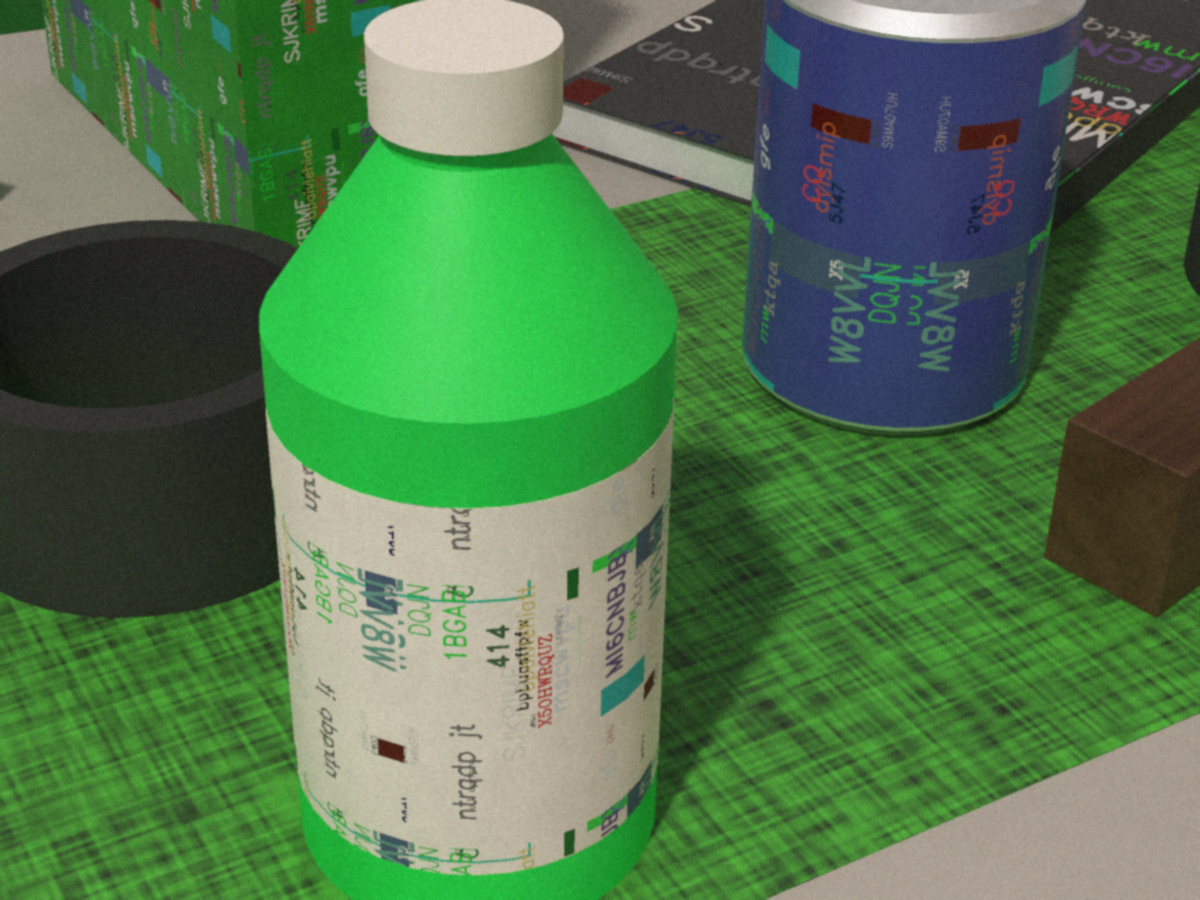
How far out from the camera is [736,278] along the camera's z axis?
571 mm

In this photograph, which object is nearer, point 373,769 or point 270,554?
point 373,769

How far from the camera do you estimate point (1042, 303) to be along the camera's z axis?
1.843 ft

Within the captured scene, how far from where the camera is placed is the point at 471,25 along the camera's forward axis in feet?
1.015

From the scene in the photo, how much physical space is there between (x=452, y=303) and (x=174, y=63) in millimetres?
297

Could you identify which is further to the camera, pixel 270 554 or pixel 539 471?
pixel 270 554

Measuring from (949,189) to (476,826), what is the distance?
0.641 ft

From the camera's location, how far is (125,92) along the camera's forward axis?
2.022 feet

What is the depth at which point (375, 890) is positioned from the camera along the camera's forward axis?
0.366m

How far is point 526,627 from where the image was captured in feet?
1.077

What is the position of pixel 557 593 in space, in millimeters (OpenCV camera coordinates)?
(-7, 23, 327)

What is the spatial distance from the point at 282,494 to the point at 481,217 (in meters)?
0.062

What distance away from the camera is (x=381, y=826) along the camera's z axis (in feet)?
1.166

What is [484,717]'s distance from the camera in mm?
337

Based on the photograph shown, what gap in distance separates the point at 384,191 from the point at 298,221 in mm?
258

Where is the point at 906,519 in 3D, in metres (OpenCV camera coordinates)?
(0.072, 0.016, 0.475)

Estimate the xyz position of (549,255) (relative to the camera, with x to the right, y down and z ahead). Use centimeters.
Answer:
(-0.8, -3.0, 30.9)

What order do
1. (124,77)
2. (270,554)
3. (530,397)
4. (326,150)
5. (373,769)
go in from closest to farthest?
(530,397) < (373,769) < (270,554) < (326,150) < (124,77)

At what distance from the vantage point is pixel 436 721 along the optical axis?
33.8 cm

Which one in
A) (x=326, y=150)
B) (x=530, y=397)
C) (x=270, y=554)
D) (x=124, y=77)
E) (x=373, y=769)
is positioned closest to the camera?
(x=530, y=397)

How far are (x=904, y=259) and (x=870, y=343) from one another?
0.079ft

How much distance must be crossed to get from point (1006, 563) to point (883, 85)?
11.1 cm

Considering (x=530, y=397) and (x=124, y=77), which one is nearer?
(x=530, y=397)
